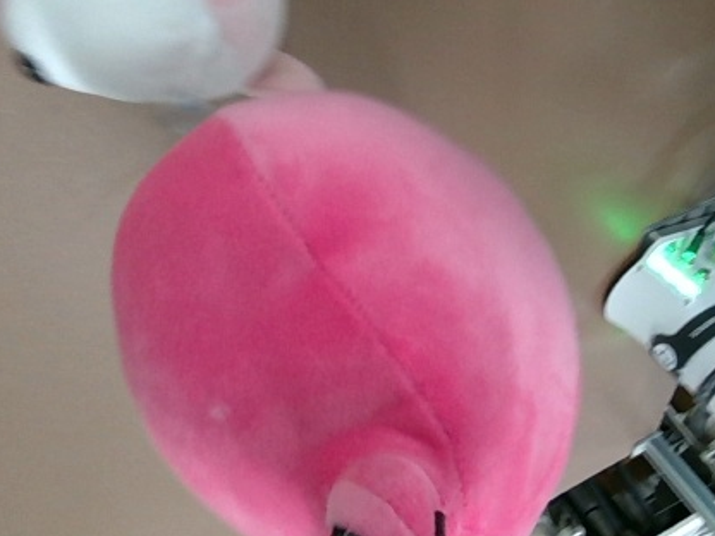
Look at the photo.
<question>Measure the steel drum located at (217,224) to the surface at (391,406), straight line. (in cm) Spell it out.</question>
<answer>not in this picture</answer>
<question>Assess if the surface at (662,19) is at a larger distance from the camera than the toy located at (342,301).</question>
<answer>yes</answer>
